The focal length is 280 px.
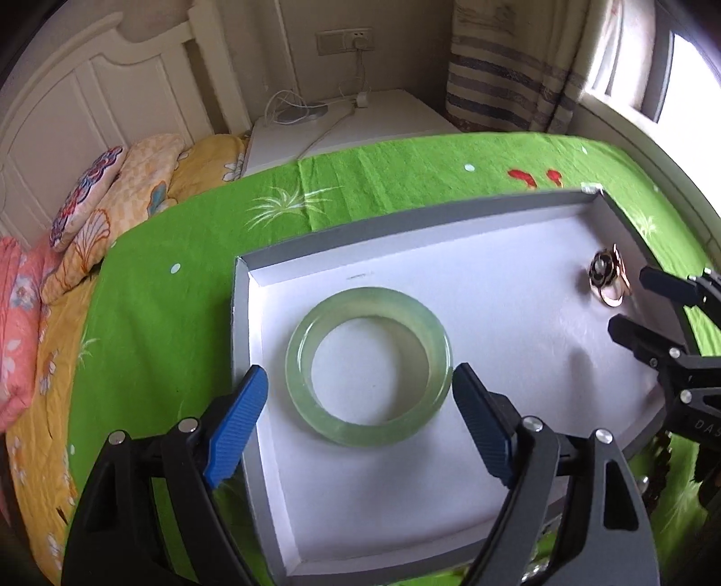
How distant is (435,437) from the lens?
0.378ft

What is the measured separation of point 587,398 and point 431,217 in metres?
0.14

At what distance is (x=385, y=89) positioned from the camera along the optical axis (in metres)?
0.74

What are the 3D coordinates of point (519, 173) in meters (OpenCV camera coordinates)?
(0.152, -0.117, 0.213)

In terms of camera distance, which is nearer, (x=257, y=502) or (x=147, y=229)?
(x=257, y=502)

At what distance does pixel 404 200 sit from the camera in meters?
0.20

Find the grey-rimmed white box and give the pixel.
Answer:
(241, 311)

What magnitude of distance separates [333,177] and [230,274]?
120 millimetres

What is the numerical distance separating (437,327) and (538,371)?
0.06m

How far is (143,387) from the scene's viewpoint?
0.14m

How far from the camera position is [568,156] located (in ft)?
0.77

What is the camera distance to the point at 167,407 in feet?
0.43

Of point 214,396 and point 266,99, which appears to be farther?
point 266,99

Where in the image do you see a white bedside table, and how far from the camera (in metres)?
(352,122), 0.598 metres

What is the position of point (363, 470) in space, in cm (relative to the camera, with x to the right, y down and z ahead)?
(0.2, 8.0, 11.0)

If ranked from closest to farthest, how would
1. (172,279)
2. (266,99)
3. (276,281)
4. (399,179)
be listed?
(276,281) < (172,279) < (399,179) < (266,99)

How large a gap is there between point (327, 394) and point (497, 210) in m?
0.15

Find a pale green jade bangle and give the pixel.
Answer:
(368, 366)

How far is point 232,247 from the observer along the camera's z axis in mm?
194

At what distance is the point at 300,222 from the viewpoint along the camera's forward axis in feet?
0.65
